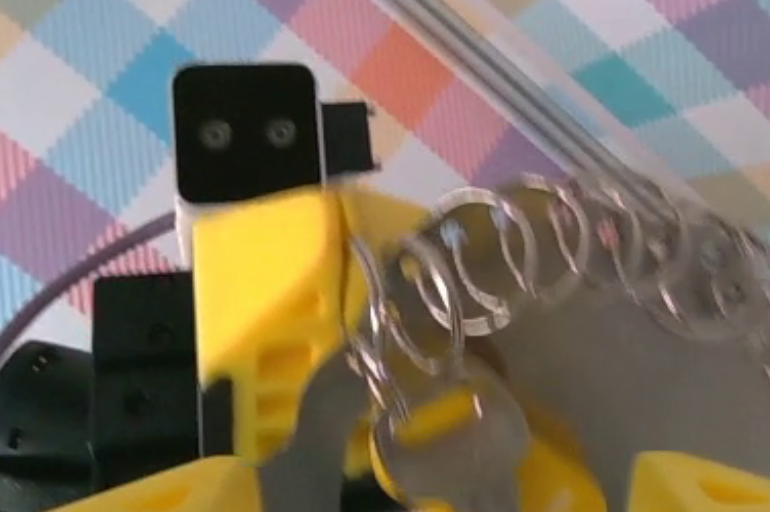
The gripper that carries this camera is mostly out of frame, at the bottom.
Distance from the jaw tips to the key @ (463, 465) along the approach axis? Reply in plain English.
In the gripper's forward direction, the gap from the tips to the key @ (463, 465) measures 0.027 m.

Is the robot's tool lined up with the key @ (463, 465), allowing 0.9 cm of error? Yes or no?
no

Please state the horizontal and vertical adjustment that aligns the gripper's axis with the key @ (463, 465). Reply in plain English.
Aligning the claw with the key @ (463, 465) in gripper coordinates takes 0.004 m right and 0.023 m down.

